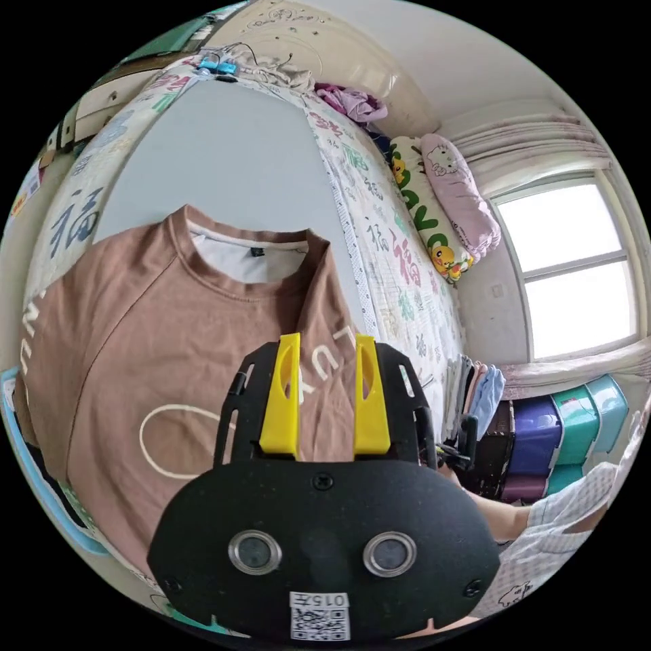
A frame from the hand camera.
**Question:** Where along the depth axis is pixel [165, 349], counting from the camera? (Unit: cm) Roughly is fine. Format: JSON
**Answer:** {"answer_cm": 13}

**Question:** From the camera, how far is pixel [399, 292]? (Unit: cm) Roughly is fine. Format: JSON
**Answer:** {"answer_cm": 45}

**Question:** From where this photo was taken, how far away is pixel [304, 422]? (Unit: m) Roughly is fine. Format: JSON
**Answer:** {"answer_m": 0.21}

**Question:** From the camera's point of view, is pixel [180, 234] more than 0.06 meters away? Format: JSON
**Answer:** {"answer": true}

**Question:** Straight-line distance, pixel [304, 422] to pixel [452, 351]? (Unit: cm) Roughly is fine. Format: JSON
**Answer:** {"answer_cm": 82}

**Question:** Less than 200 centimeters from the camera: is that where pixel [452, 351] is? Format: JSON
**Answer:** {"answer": true}

